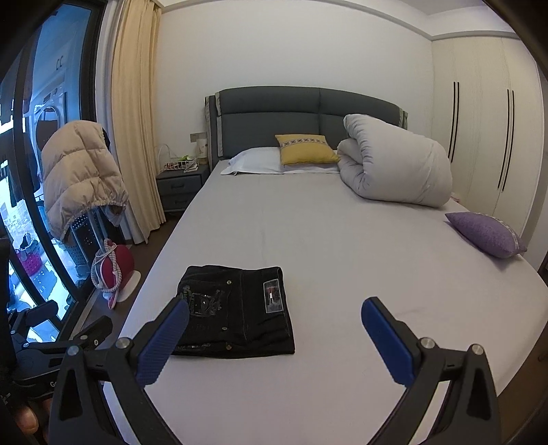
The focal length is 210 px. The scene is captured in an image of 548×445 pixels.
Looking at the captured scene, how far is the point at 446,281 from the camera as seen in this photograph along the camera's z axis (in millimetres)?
470

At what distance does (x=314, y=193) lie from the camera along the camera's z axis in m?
1.065

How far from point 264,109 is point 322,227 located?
1.409 m

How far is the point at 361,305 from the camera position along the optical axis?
0.443 meters

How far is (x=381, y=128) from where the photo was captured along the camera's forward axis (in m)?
0.874

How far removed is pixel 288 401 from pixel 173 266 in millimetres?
468

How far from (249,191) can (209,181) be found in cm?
33.7

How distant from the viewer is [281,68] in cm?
150.0

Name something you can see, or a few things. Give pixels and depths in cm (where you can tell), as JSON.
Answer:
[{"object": "rack", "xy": [98, 226], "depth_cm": 101.0}, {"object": "nightstand", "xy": [180, 187], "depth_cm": 171.8}, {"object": "folded pants", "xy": [236, 310], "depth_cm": 40.0}, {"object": "sheet", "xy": [343, 239], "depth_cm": 68.6}, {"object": "rolled white duvet", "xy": [397, 164], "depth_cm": 84.7}, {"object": "purple cushion", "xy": [486, 233]}]

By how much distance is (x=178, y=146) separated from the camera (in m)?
1.760

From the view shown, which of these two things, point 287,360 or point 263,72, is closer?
point 287,360

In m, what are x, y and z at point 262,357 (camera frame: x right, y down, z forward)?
(-0.020, 0.227, 0.337)

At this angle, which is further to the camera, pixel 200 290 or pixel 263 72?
pixel 263 72

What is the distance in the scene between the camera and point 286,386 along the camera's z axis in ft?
0.932

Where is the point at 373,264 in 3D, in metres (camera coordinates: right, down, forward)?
(0.295, 0.093, 0.572)

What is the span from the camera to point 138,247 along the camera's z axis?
1.554 m

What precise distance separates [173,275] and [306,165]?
1213 mm

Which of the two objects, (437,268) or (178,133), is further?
(178,133)
